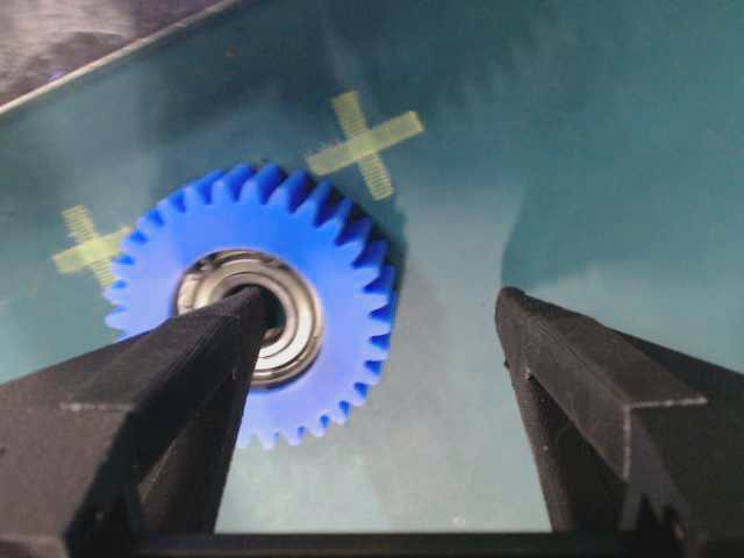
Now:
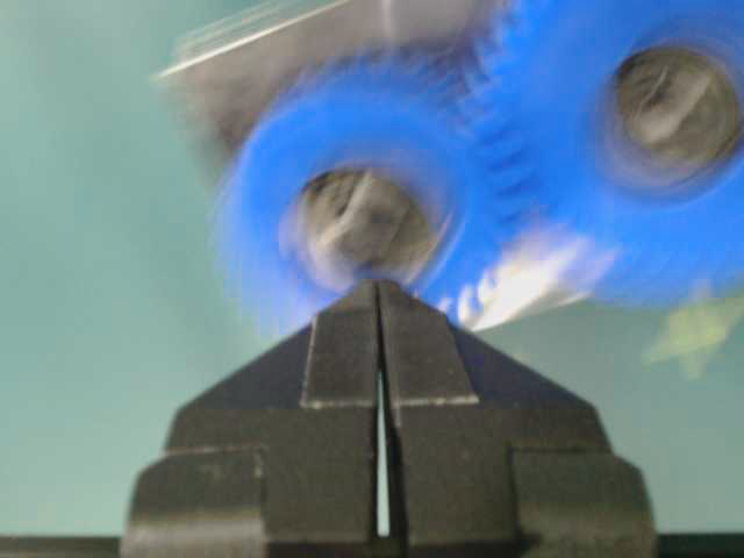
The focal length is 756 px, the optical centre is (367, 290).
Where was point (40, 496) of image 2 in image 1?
out of view
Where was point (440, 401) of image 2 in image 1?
moved
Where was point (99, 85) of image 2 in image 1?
out of view
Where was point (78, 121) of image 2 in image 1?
out of view
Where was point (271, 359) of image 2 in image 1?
on the gripper
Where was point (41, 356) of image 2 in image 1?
out of view
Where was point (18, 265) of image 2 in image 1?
out of view
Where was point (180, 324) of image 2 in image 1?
out of view
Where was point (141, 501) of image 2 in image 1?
on the gripper
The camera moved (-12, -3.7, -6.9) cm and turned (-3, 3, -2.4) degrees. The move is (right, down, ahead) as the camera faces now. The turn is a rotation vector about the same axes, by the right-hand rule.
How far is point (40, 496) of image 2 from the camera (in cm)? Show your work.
In image 1: out of view, so can't triangulate
Estimated depth ≈ 28.8 cm
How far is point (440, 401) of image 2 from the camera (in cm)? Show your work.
In image 1: it moved, so can't triangulate
Estimated depth ≈ 9.2 cm
